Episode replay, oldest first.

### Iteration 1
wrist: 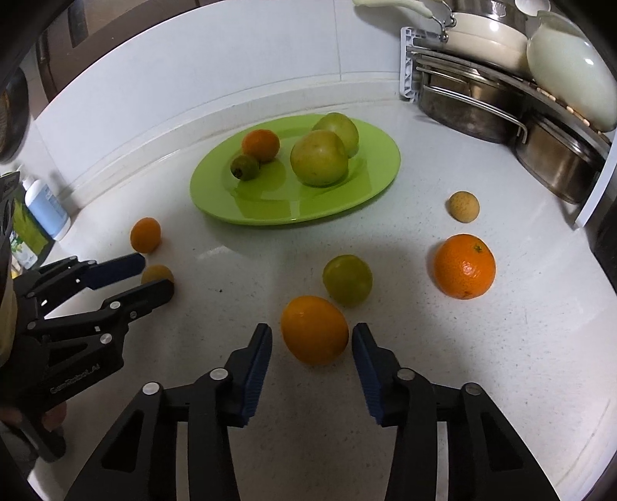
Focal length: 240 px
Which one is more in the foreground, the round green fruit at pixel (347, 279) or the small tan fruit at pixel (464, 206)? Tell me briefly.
Going with the round green fruit.
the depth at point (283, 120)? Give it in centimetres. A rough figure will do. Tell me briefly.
Maybe 29 cm.

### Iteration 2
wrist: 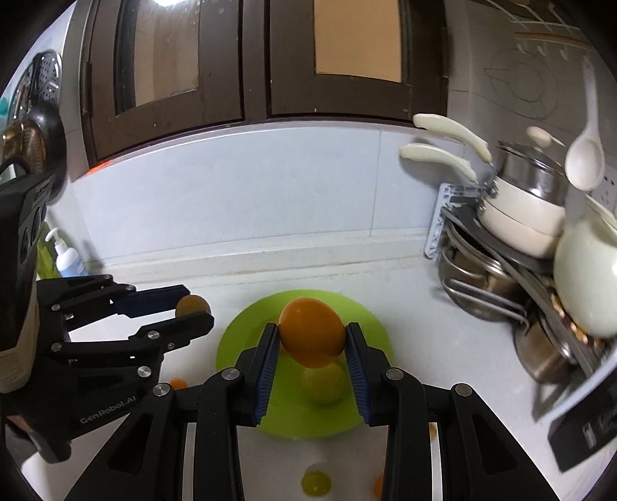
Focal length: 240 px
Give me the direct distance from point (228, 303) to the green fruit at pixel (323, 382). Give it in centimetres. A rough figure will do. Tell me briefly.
approx 22 cm
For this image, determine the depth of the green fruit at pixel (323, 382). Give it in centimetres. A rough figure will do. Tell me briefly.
It's roughly 22 cm from the lens.
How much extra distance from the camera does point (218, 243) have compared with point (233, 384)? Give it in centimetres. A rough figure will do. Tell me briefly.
Roughly 34 cm farther from the camera.
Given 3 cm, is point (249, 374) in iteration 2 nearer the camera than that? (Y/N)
N
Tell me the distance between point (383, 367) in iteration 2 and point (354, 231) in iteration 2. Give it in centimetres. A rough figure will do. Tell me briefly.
Close to 37 cm.
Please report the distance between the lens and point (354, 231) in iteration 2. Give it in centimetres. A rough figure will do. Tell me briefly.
Point (354, 231) in iteration 2 sits about 44 cm away.
